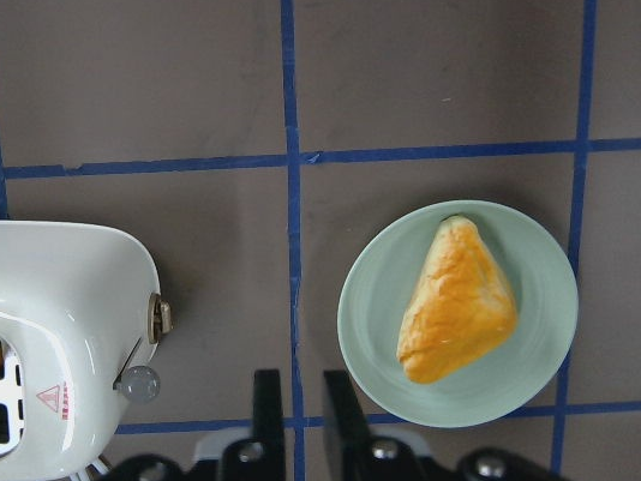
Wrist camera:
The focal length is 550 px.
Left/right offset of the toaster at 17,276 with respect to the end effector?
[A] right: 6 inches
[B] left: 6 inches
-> [B]
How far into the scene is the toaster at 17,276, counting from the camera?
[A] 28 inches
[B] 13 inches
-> [B]
